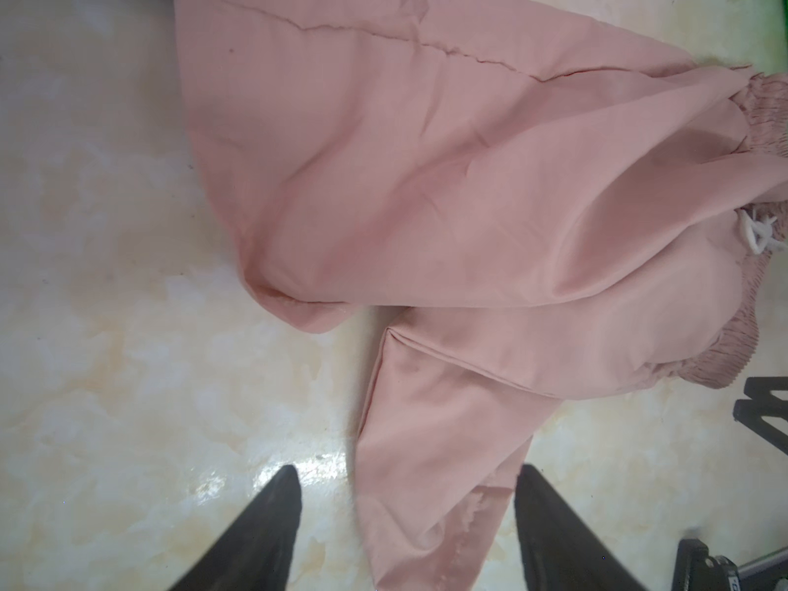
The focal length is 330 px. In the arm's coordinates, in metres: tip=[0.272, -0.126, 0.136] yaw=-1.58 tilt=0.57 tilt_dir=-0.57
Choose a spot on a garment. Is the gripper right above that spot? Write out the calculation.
Garment: pixel (498, 165)
Going straight down, the gripper lands at: (339, 380)
Offset right in the image ~ 0.089 m
Offset up in the image ~ 0.126 m
Image right, in the arm's axes = (cos(yaw), sin(yaw)) = (cos(-1.58), sin(-1.58)) = (-0.009, -1.000)
Image up, in the arm's axes = (-sin(yaw), cos(yaw)) = (1.000, -0.009)
Move = offset right * image right + offset up * image up = 0.089 * (-0.009, -1.000) + 0.126 * (1.000, -0.009) = (0.125, -0.090) m
New position = tip + move = (0.272, -0.126) + (0.125, -0.090) = (0.397, -0.216) m
Distance to move = sqrt(0.125**2 + (-0.090)**2) = 0.154 m
Lined up (within 0.02 m)? 0.154 >= 0.02, so no
